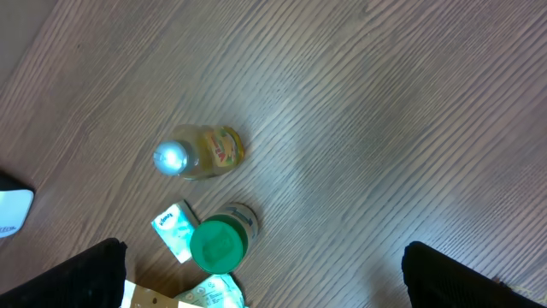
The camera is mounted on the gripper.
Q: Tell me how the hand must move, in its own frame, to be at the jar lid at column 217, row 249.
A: left by 64 millimetres; down by 166 millimetres; forward by 176 millimetres
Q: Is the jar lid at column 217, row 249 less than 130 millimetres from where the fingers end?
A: no
